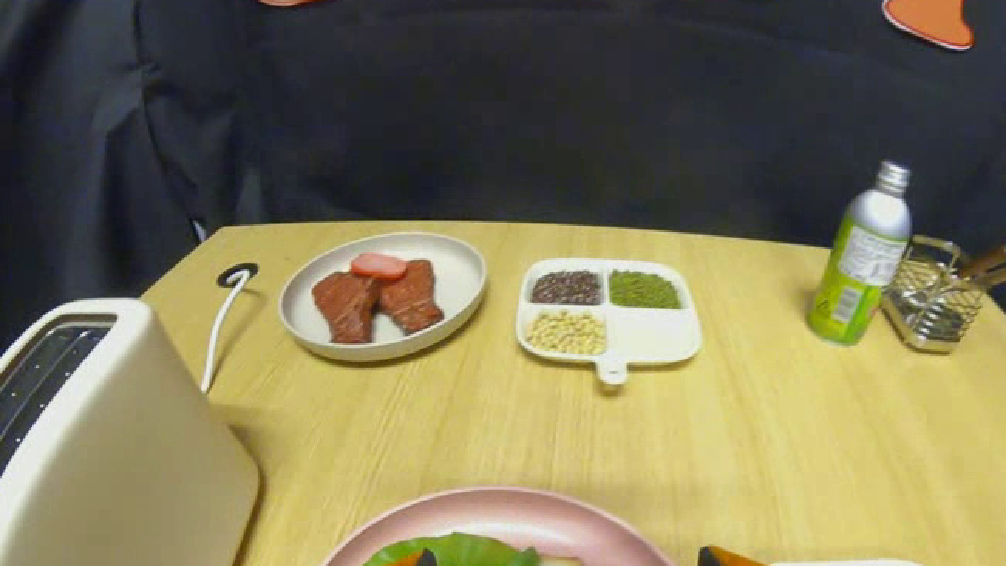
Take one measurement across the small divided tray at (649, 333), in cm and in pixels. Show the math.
Physical size ≈ 16.3 cm
Opposite edges: (516, 322), (699, 322)
Size in the image = 699 - 516 = 183 px
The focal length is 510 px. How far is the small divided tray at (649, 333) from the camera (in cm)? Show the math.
Distance from the camera = focal length × physical size / size in the image = 510 × 16.3 / 183 = 45.4 cm
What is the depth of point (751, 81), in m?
0.526
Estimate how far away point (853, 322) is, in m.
0.423
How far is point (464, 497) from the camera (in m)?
0.270
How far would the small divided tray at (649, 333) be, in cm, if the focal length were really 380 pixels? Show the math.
Distance from the camera = focal length × physical size / size in the image = 380 × 16.3 / 183 = 33.8 cm
